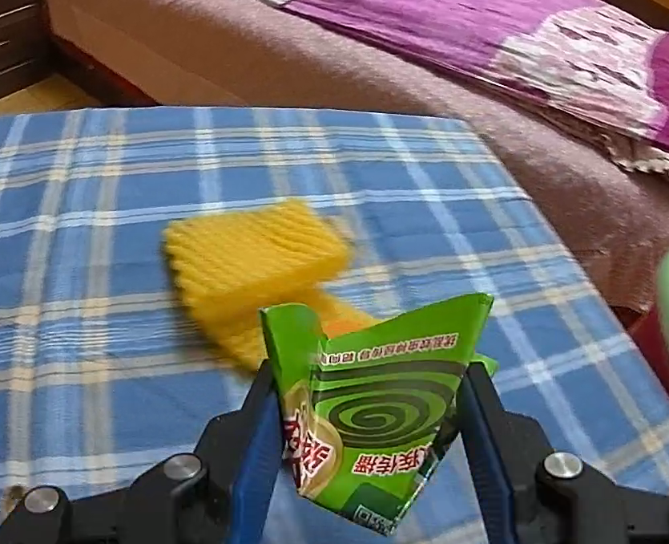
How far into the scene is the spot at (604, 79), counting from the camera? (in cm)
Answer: Roughly 71.3 centimetres.
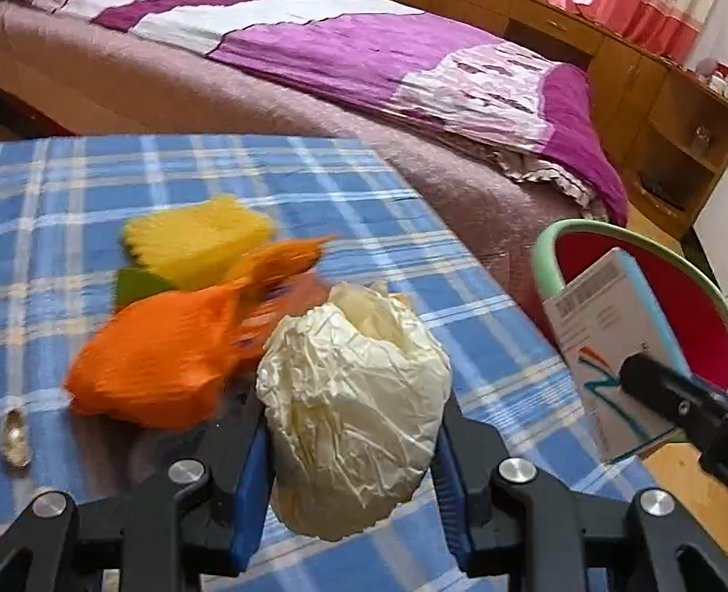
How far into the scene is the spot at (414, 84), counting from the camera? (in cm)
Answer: Roughly 83.3 centimetres.
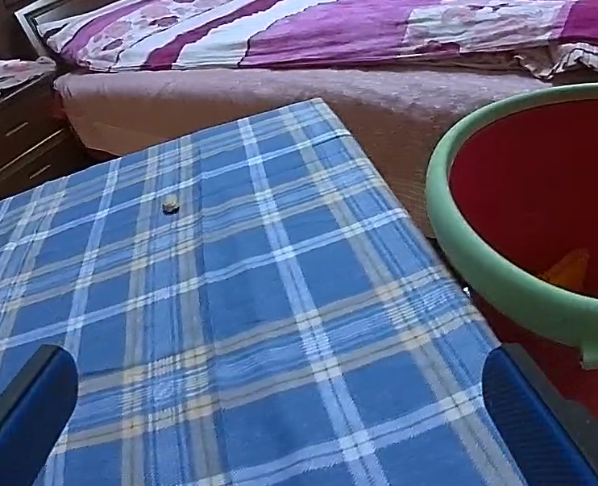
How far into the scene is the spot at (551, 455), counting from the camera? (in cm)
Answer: Roughly 7.5 centimetres.
